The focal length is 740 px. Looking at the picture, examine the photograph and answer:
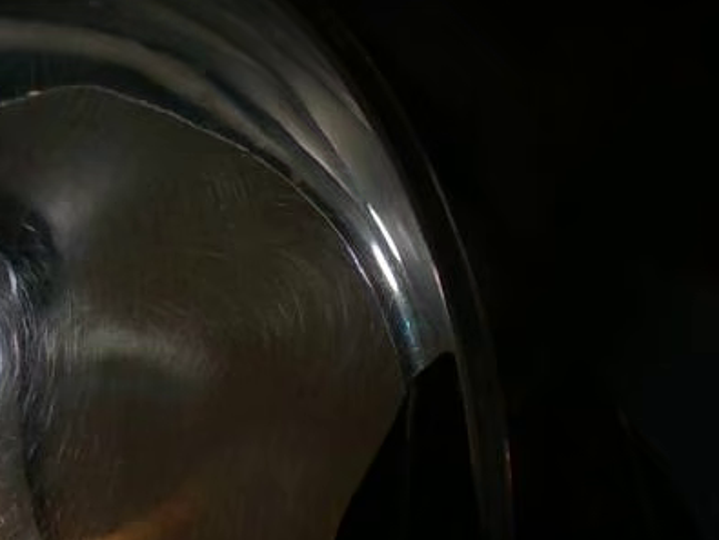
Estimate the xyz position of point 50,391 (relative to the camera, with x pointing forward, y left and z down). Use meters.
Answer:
(0.152, 0.060, 0.024)

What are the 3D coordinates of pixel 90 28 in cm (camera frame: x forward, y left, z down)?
(13.4, 4.6, -4.2)

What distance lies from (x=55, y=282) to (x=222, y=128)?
4.8 centimetres

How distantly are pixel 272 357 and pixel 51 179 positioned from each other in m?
0.057

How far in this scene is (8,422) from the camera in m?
0.156

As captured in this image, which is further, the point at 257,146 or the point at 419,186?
the point at 257,146

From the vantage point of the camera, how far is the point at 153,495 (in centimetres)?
13.9

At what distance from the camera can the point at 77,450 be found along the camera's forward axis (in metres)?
0.149

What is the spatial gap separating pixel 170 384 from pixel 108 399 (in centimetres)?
1.5

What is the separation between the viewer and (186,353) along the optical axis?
138 mm

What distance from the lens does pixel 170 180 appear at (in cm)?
13.8

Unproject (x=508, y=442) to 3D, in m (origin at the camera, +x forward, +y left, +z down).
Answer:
(0.078, -0.016, 0.018)

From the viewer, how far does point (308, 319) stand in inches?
4.99

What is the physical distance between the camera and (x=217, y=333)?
13.5 cm

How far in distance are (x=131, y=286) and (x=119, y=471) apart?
0.115ft

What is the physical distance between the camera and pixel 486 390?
7.8 centimetres

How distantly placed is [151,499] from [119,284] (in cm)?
4.0

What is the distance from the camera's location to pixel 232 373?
0.438 ft

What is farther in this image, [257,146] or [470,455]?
[257,146]

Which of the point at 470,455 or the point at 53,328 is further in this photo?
the point at 53,328
